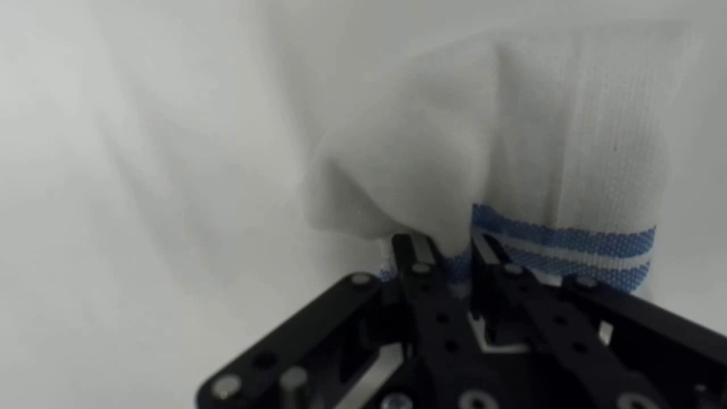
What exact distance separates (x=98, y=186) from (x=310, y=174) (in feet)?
0.366

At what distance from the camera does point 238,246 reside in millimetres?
203

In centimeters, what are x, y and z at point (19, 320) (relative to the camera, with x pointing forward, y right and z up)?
(25.2, -20.9, -6.9)

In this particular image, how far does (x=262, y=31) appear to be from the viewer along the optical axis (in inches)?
6.33

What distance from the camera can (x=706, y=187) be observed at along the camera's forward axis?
0.154 m

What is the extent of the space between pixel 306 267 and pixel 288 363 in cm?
11.3

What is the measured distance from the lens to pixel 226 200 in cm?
19.3

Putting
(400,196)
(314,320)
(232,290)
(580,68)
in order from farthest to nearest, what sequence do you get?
(232,290), (400,196), (580,68), (314,320)

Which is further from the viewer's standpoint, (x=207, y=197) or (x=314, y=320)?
(x=207, y=197)

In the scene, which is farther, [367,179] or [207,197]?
[207,197]

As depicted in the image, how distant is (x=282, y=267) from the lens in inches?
7.96

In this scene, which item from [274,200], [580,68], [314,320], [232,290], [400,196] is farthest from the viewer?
[232,290]

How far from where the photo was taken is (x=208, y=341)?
0.757 ft

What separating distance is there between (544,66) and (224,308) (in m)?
0.185

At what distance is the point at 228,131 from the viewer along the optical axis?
17.9cm

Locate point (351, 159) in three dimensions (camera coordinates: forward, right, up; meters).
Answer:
(0.162, -0.005, 0.018)

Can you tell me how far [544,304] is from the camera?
10.5cm

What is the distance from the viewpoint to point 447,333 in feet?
0.304

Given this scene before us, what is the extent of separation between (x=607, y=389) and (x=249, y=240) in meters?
0.160

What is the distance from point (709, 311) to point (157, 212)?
0.247 metres

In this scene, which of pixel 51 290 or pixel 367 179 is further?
pixel 51 290

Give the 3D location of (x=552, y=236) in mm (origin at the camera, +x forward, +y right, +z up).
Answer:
(150, 67, -11)

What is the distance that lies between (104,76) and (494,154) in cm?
16.6
